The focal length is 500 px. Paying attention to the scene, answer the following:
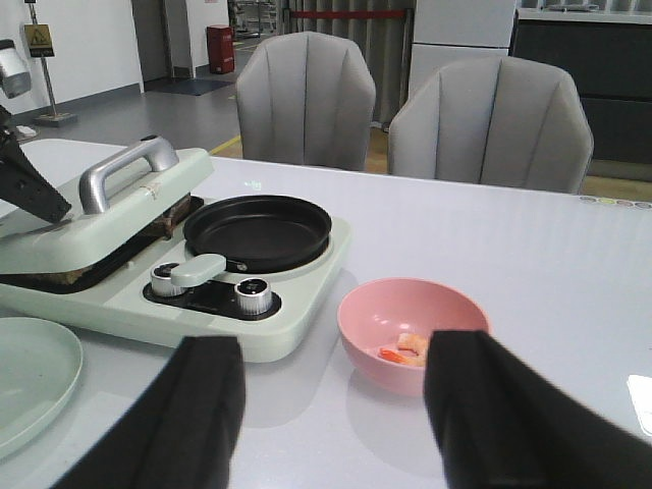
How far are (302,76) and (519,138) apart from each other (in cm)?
84.8

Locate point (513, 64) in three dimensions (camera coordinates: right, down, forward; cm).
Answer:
(48.2, -42.5, 127.9)

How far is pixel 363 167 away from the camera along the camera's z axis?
1797 mm

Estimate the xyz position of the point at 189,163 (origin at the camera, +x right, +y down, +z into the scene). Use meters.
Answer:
(-0.155, -0.080, 0.584)

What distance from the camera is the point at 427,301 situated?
0.490m

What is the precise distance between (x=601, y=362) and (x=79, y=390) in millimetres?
477

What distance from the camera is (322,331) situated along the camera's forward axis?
0.512m

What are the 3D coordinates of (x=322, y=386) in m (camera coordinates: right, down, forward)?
(-0.001, 0.137, 0.446)

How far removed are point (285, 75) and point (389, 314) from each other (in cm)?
145.8

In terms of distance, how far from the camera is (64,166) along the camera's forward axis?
3.130ft

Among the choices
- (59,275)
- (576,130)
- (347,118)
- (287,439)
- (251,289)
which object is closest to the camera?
(287,439)

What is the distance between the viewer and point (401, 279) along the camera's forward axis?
493 mm

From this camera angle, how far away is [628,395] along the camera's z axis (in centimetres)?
44.4

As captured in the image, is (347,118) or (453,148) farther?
(347,118)

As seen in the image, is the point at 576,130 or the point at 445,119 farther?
the point at 445,119

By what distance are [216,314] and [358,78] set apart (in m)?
1.409

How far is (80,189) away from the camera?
1.496ft

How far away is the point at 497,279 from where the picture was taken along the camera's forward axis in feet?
2.017

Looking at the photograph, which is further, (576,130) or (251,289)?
(576,130)

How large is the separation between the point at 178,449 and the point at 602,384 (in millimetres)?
482

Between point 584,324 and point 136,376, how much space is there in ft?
1.487

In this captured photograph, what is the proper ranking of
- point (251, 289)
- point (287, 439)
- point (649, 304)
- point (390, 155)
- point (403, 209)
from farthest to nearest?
point (390, 155), point (403, 209), point (649, 304), point (251, 289), point (287, 439)

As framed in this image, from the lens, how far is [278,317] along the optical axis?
437 millimetres
